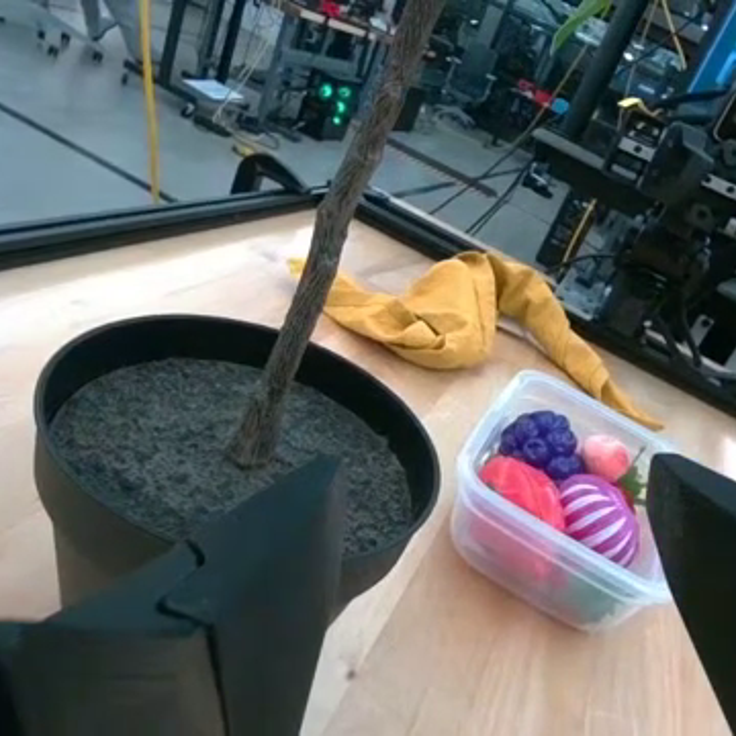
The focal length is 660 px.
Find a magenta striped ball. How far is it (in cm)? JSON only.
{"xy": [598, 514], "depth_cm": 34.3}
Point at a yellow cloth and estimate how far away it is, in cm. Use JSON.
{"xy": [434, 324], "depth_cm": 52.2}
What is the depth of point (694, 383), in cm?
70.2
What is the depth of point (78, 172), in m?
2.250
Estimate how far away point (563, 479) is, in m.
0.380
